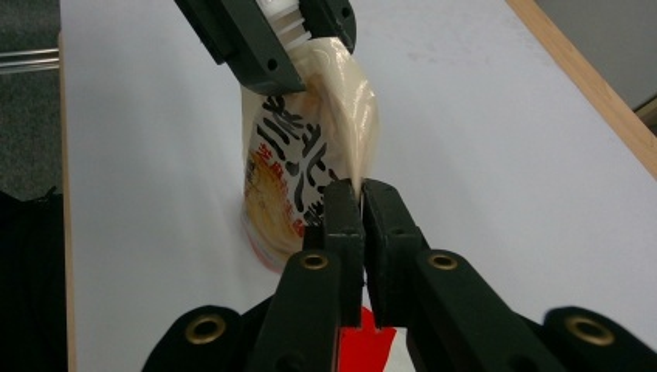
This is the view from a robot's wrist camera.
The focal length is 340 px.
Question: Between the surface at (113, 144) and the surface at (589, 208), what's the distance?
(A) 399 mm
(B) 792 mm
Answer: A

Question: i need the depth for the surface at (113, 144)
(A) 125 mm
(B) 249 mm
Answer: B

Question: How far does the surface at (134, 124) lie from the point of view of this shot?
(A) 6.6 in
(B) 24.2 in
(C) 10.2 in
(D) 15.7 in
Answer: C

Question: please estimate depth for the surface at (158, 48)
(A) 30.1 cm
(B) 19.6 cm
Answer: A

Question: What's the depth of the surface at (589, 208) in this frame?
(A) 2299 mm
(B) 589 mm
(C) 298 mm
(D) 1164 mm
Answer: C

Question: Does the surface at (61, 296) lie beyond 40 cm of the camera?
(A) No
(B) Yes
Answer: A

